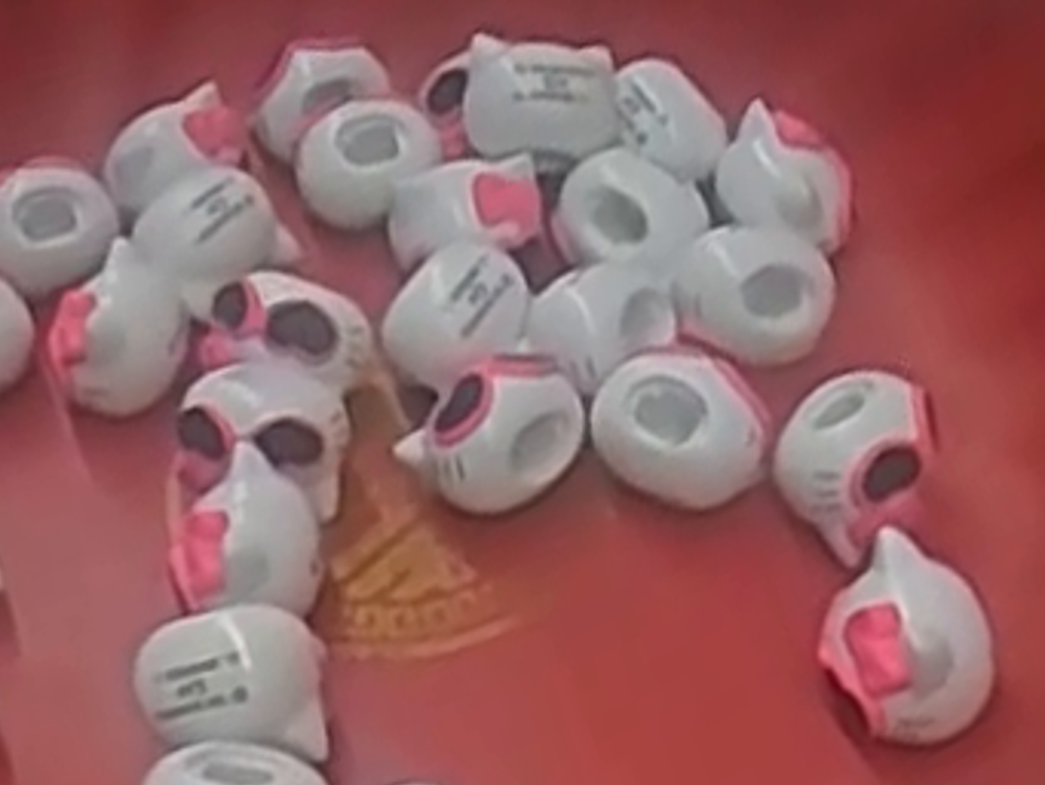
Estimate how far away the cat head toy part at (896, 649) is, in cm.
27.9
